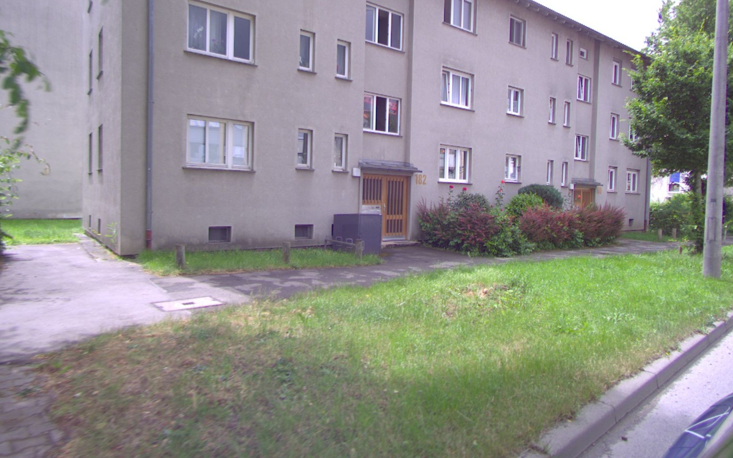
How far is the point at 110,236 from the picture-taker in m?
9.64

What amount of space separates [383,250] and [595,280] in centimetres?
611

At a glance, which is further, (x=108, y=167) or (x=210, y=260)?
(x=108, y=167)

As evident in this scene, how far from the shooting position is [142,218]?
9.63 metres

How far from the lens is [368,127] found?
45.1 feet

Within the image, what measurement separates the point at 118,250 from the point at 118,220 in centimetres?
64

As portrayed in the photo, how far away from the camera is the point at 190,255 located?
29.9 ft

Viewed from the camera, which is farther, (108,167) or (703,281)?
(108,167)

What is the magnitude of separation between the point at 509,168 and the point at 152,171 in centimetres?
1343

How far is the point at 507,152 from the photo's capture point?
57.8 feet

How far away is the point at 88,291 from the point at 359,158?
8470 mm

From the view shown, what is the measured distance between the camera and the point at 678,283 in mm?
7625

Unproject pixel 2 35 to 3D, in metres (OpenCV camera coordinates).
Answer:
(-1.49, -0.76, 1.71)

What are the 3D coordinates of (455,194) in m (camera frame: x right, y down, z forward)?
(3.09, -1.17, 15.86)

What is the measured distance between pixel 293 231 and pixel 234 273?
4091 mm

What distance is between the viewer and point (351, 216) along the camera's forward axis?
11.8 m

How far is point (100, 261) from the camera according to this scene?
8.89 meters

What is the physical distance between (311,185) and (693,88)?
992cm

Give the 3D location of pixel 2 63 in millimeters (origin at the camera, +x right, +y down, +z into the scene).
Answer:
(-1571, -682, 1806)

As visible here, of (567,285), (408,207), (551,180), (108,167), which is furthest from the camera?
(551,180)

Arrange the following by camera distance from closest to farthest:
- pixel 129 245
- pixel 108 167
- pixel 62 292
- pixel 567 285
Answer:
pixel 62 292, pixel 567 285, pixel 129 245, pixel 108 167

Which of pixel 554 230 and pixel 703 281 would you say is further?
pixel 554 230

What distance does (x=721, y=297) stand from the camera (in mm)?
6812
